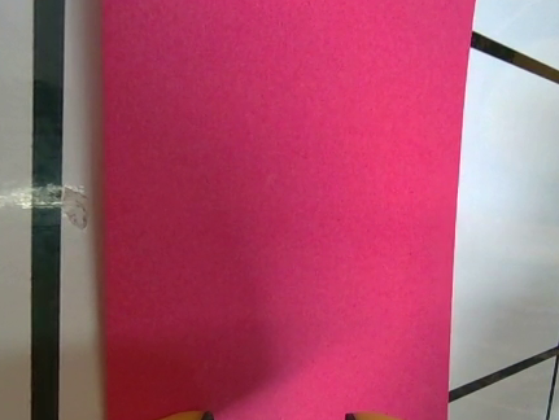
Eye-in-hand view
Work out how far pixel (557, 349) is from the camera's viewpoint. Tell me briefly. Roughly 0.204 m.
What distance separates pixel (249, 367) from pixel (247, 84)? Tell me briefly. Somewhere around 0.051 m.
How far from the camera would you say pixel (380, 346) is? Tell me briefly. Its depth is about 0.120 m.
